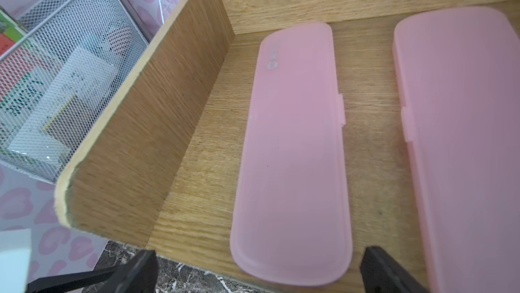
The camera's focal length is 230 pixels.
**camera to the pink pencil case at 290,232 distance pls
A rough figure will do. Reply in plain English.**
6 inches, roughly.

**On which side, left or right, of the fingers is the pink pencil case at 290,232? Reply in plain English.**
Hmm, right.

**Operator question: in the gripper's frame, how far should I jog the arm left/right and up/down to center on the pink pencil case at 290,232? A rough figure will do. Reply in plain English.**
Move the gripper 1 inch right and 1 inch down.

